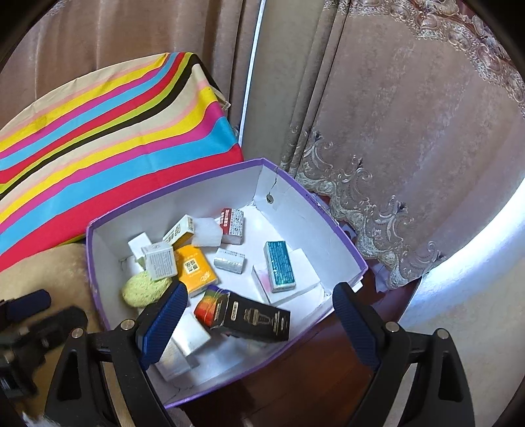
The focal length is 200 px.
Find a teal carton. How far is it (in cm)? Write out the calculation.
Pixel: (279, 266)
Endpoints: (275, 241), (284, 291)
Apparent span = sqrt((284 - 275)**2 + (291 - 241)**2) = 51 px
Real span ~ 7.2 cm
Depth = focal length * real span / apparent span = 200 * 7.2 / 51 = 28.2 cm
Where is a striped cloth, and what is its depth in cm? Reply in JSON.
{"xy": [115, 131], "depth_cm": 35.3}
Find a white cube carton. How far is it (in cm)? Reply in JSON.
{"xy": [159, 261], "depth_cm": 23.5}
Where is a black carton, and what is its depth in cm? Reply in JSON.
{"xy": [256, 317], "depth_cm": 19.6}
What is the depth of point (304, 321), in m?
0.27
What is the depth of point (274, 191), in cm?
34.7
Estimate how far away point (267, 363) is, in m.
0.16
